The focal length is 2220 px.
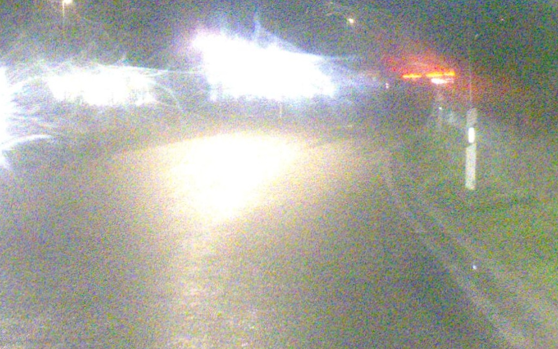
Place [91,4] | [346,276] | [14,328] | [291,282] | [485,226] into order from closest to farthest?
1. [14,328]
2. [291,282]
3. [346,276]
4. [485,226]
5. [91,4]

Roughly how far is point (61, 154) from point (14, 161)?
254 centimetres

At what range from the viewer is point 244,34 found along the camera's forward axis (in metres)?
68.9

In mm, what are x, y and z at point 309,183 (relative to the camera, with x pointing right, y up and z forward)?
(935, -264, 69170)

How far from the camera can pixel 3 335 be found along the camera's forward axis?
13.5 m

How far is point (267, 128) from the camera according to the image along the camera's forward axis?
227ft

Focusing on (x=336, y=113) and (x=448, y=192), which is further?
(x=336, y=113)

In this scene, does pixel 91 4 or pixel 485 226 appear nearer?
pixel 485 226

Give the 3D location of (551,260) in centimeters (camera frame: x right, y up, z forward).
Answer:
(203, -64, 1663)

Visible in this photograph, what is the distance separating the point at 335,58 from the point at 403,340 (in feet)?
183

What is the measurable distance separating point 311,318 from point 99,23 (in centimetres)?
5477

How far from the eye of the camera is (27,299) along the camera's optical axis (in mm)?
15843

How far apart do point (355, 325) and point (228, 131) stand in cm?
5477

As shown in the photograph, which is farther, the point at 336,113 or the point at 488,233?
the point at 336,113

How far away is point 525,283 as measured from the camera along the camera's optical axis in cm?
1683

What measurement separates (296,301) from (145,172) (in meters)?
53.7

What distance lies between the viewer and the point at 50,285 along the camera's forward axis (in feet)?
55.3

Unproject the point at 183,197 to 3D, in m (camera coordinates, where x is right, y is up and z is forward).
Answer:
(-2.97, -0.72, 69.06)

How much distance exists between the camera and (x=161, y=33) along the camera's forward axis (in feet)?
226

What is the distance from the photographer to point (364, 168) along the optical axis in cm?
6909

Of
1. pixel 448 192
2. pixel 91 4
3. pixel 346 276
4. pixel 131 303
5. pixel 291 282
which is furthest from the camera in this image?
pixel 91 4

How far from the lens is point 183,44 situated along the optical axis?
68.9 metres

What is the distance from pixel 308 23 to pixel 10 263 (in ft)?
165
